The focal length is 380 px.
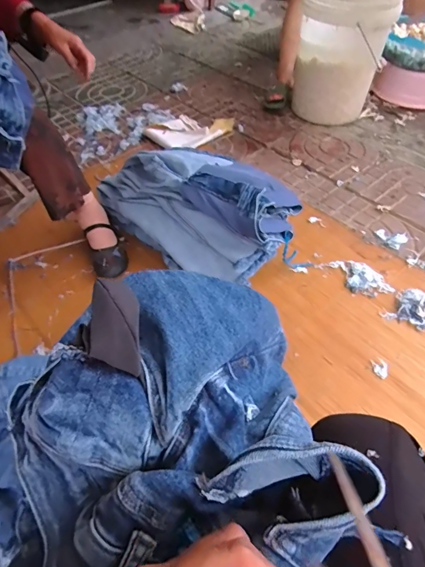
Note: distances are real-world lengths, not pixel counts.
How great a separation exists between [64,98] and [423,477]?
2.349 meters

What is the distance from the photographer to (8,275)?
3.442ft

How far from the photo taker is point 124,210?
3.393 ft

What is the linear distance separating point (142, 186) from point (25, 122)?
12.22 inches

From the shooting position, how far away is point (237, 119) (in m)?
1.601

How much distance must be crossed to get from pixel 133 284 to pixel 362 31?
4.531 ft

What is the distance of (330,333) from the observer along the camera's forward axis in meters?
0.819

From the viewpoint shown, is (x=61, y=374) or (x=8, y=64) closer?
(x=61, y=374)

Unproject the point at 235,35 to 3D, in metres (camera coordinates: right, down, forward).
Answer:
(0.146, -1.602, 2.479)

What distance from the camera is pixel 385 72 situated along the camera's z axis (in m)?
1.633

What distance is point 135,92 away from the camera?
1934mm

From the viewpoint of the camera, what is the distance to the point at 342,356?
2.559 feet

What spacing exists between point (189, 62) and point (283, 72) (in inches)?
29.65

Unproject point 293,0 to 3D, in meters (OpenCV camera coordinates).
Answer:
(0.339, -1.183, 1.606)

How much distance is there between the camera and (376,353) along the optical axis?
78.3 centimetres

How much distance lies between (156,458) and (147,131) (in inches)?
57.00

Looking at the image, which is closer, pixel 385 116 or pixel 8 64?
pixel 8 64

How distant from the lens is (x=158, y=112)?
5.586 ft

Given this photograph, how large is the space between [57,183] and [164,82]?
4.637 feet

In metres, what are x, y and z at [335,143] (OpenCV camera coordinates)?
(0.455, -0.520, 1.422)

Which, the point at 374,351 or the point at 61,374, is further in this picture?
the point at 374,351

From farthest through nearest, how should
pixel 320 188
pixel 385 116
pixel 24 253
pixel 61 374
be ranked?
pixel 385 116, pixel 320 188, pixel 24 253, pixel 61 374

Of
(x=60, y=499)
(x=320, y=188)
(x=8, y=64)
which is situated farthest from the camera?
(x=320, y=188)
